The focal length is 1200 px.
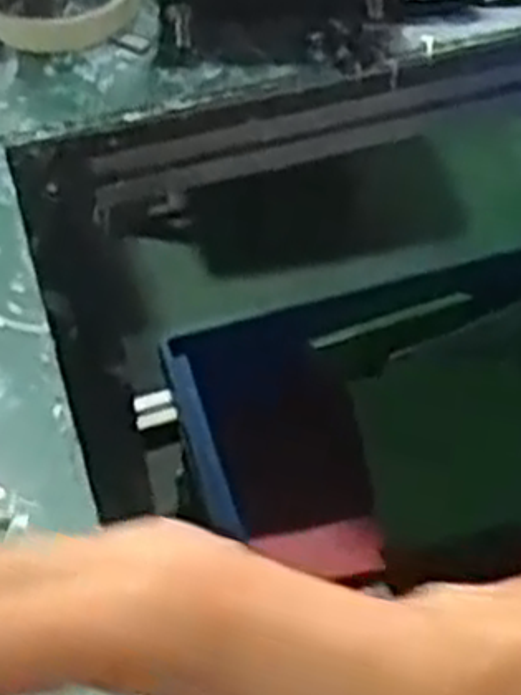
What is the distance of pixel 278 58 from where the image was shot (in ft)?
2.039

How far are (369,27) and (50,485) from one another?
1.020ft

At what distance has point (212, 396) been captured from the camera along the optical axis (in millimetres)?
1103

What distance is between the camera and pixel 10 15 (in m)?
0.630

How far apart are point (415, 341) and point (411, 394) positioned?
50mm

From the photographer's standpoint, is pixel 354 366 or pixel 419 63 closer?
pixel 419 63

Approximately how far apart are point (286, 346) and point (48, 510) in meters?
0.704

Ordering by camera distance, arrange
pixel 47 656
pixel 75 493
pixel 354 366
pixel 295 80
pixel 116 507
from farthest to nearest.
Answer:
pixel 354 366
pixel 116 507
pixel 295 80
pixel 75 493
pixel 47 656

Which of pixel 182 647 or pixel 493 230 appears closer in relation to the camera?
pixel 182 647

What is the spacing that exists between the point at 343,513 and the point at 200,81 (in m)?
0.586

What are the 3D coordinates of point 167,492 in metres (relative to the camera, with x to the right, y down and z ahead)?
(-0.100, 0.155, 1.316)

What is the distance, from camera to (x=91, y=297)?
26.95 inches

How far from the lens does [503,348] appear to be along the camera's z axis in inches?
44.84

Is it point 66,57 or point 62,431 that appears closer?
point 62,431

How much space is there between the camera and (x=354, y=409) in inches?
44.38

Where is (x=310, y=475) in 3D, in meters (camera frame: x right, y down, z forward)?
(0.046, 0.116, 1.108)

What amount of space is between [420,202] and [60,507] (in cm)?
113.8

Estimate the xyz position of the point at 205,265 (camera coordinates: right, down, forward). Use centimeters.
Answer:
(-6.9, -10.5, 152.9)

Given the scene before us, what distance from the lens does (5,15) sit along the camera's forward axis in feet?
2.065

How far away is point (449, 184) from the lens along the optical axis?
59.29 inches

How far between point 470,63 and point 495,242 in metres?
1.002

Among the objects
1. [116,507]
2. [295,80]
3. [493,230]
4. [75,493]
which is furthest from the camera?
[493,230]

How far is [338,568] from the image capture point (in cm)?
108.2
